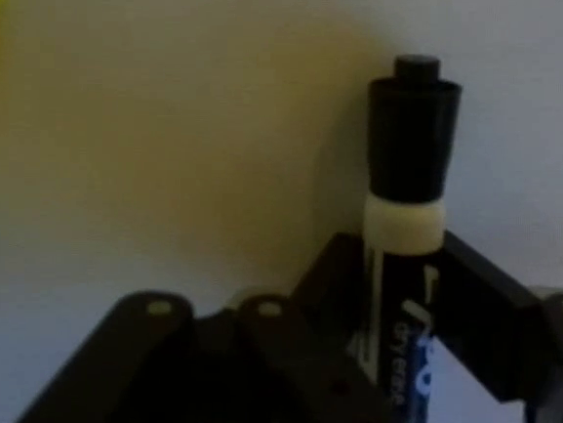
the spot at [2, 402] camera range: 17.6 cm
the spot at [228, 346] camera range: 11.9 cm
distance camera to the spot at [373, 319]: 15.7 cm
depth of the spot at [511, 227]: 17.5 cm
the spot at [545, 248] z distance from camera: 17.8 cm
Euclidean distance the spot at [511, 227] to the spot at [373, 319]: 4.5 cm
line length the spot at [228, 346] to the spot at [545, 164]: 9.3 cm
